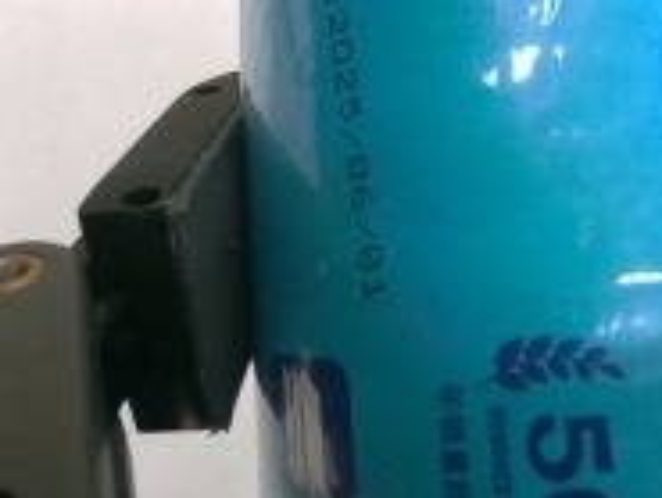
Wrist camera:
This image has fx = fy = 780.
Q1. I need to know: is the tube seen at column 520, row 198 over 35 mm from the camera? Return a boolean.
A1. true

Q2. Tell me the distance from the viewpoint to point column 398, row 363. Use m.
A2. 0.071 m

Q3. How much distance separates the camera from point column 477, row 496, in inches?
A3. 2.7 in

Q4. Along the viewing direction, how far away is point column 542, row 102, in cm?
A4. 6.6 cm

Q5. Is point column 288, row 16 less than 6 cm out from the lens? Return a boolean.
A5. false

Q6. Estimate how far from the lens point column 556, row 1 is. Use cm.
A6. 6.6 cm

